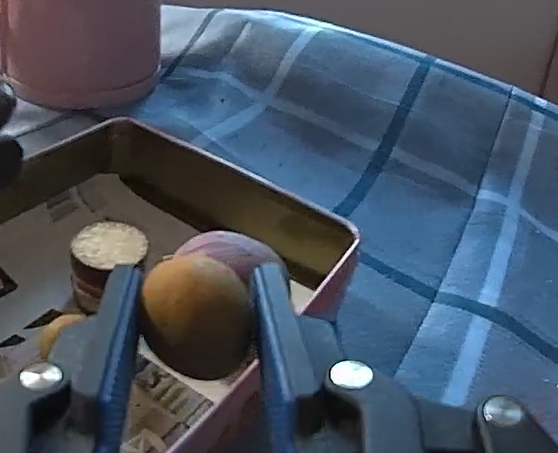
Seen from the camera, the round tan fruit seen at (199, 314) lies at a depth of 10.5 centimeters.
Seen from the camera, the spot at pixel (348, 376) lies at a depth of 8.4 centimeters.
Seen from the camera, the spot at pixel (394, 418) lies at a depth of 7.4 centimeters.
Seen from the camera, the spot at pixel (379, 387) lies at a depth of 8.1 centimeters.
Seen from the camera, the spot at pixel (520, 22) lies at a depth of 184.6 centimeters.
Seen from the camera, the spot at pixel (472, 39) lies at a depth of 173.9 centimeters.
